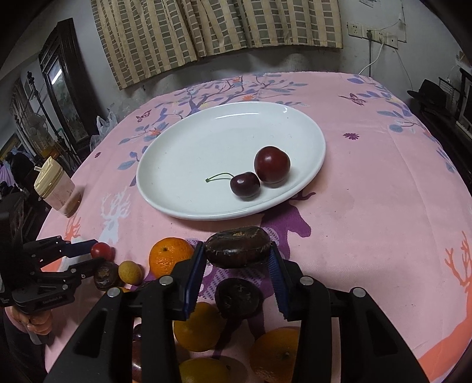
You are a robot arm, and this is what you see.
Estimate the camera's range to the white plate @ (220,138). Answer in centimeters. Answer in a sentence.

From the lens, the white plate @ (220,138) is about 28.3 centimeters away.

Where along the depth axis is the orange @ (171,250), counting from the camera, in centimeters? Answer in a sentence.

The camera sees the orange @ (171,250) at a depth of 14.2 centimeters.

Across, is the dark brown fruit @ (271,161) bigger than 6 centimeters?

no

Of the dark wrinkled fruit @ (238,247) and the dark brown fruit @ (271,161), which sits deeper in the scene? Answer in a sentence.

Ranking the dark wrinkled fruit @ (238,247) and the dark brown fruit @ (271,161) by depth, the farther comes out as the dark brown fruit.

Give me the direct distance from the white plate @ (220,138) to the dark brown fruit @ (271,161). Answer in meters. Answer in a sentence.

From the white plate @ (220,138) to the dark brown fruit @ (271,161) it is 0.137 meters.

